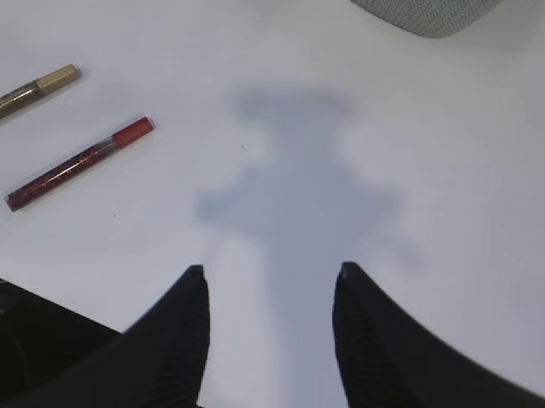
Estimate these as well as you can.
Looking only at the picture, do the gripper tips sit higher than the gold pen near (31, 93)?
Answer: No.
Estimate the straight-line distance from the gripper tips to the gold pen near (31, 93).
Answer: I estimate 32.7 cm.
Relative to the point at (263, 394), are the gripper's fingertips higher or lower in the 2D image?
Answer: The gripper's fingertips are higher in the 2D image.
